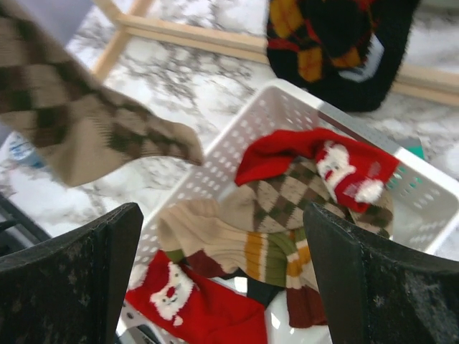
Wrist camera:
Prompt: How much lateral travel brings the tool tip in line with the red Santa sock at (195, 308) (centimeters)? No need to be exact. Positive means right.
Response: -3

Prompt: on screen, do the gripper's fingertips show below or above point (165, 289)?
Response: Above.

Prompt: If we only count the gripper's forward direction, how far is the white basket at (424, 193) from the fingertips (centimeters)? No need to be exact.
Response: 6

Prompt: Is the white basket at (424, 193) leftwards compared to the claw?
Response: No.

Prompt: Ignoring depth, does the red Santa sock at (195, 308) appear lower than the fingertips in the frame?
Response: Yes.

